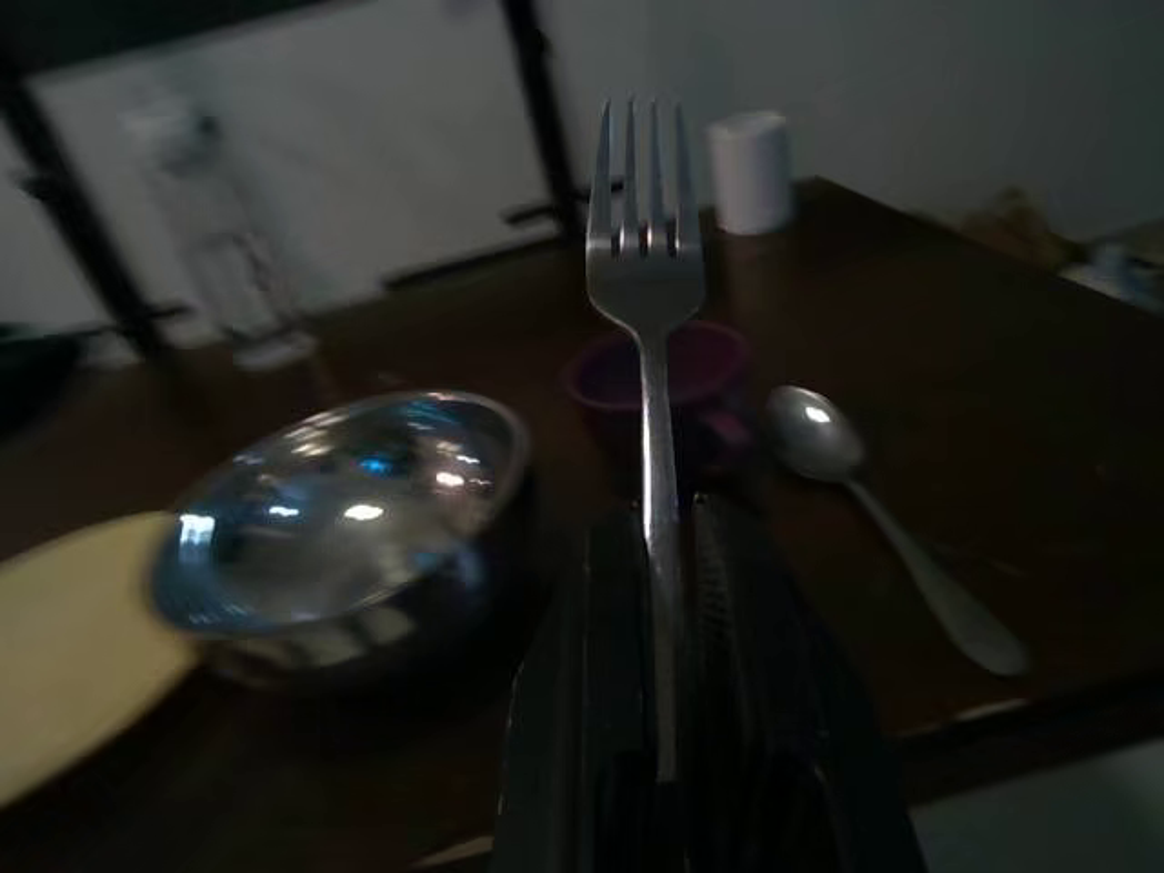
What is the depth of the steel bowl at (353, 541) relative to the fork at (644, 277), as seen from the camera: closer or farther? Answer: farther
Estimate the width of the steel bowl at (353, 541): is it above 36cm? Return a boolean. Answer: False
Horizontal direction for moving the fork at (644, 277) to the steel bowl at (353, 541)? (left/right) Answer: left
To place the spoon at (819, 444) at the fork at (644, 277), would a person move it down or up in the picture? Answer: up
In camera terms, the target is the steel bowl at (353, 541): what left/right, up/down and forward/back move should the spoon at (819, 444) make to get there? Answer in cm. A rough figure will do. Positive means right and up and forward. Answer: (-22, -4, -1)
